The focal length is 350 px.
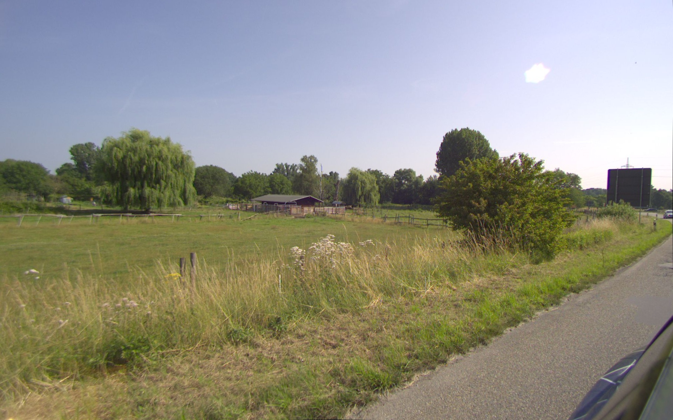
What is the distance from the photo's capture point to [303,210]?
218 feet

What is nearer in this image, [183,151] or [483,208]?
[483,208]

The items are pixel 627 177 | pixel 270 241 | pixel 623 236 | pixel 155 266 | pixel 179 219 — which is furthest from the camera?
pixel 179 219

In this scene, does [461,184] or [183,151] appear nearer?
[461,184]

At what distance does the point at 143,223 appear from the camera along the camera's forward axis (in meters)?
42.0

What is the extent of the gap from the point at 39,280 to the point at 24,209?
46.6m

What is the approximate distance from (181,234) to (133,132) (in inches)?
1324

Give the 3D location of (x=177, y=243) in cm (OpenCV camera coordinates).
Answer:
(-1079, 251, 2433)

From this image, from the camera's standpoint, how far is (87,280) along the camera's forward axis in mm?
12574

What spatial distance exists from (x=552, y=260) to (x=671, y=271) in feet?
8.77

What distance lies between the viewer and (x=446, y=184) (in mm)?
14335

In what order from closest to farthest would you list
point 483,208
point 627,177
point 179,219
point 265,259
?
point 483,208, point 265,259, point 627,177, point 179,219

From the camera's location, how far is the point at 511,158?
13113 mm

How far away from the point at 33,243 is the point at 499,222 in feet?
91.4

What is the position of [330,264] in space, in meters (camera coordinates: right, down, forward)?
(-0.08, 2.44, 15.12)

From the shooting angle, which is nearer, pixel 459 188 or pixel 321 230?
pixel 459 188

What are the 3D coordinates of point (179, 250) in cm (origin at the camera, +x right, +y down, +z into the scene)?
(-851, 239, 1942)

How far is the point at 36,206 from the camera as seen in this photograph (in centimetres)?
4860

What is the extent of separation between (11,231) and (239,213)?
3519cm

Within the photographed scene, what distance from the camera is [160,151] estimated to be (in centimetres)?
5414

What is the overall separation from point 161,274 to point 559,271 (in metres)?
13.8

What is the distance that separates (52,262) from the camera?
1676 centimetres

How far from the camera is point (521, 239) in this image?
38.5 feet
